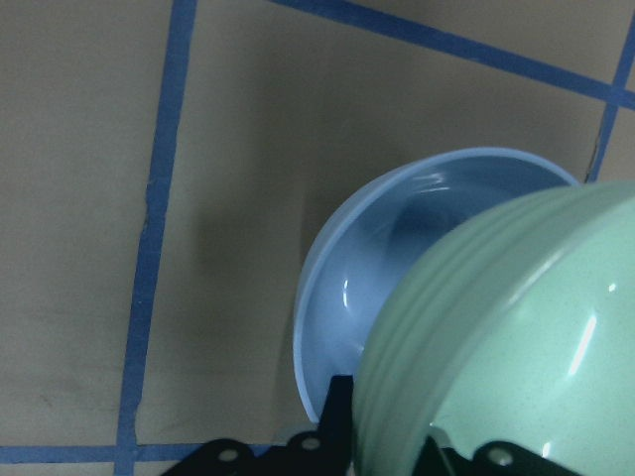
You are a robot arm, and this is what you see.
(1) Which lies at the greater depth: point (x=591, y=200) or point (x=356, y=159)?
Solution: Point (x=356, y=159), it's more distant.
(2) depth check: point (x=405, y=102) vs point (x=605, y=296), which is farther
Solution: I'd go with point (x=405, y=102).
(3) Is it more than 300 millimeters from the camera to point (x=331, y=397)? Write 1 for yes and 0 for no.
Solution: 0
(4) How far is point (x=308, y=359) from where the picture was taken?
Solution: Depth: 192 millimeters.
(5) Please estimate how far point (x=405, y=102) lies from point (x=232, y=416).
Solution: The distance is about 192 millimeters.
(6) Could you estimate how far point (x=232, y=416) is from the camera?
Solution: Roughly 254 millimeters.
(7) If I drew a straight line from point (x=356, y=159) to point (x=605, y=296), how long would it be?
Solution: About 126 millimeters, straight-line.
